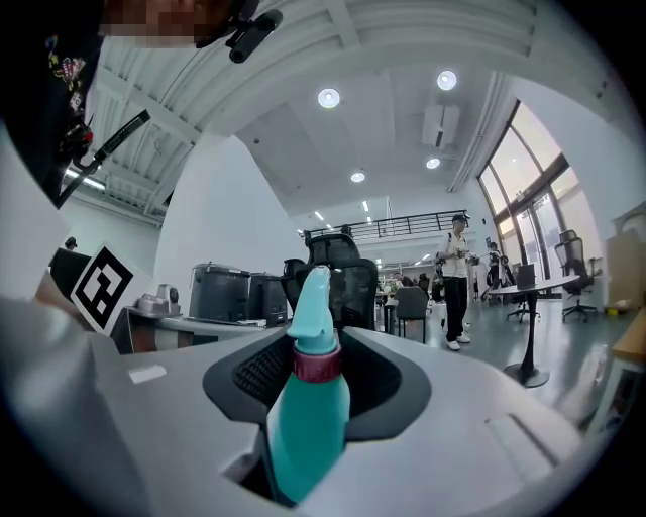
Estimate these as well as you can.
The surface at [289, 289] sits 1.5 m from the camera.
In camera coordinates, the surface at [405, 212] has a depth of 5.8 m.
The Euclidean distance from the surface at [348, 208] to the surface at [334, 181] measures 1.4 m.
Along the camera's viewing axis, the surface at [447, 152] is 3.6 m out.
